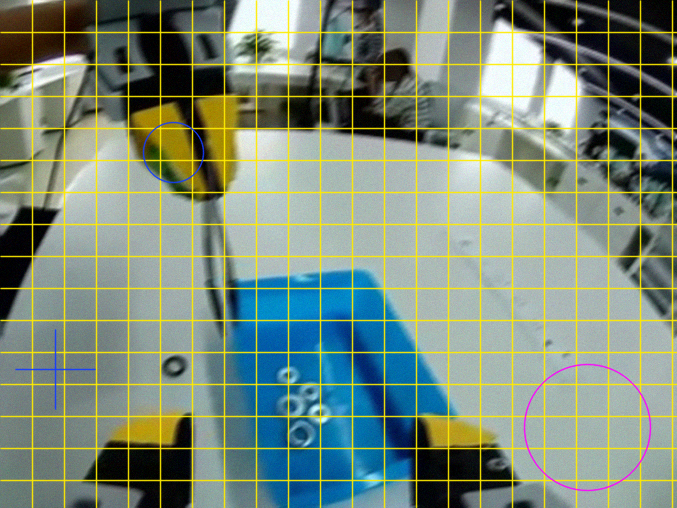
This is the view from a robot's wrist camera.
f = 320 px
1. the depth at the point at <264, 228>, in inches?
Looks like 15.6 inches.
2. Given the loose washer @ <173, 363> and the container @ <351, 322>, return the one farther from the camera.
The container is more distant.
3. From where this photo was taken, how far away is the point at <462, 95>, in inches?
Looks like 89.3 inches.
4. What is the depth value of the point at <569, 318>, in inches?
About 15.2 inches.
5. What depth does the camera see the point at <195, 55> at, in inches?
The camera is 5.2 inches from the point at <195, 55>.
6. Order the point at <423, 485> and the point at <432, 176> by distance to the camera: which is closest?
The point at <423, 485>, by the look of it.
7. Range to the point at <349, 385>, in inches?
Its depth is about 9.6 inches.
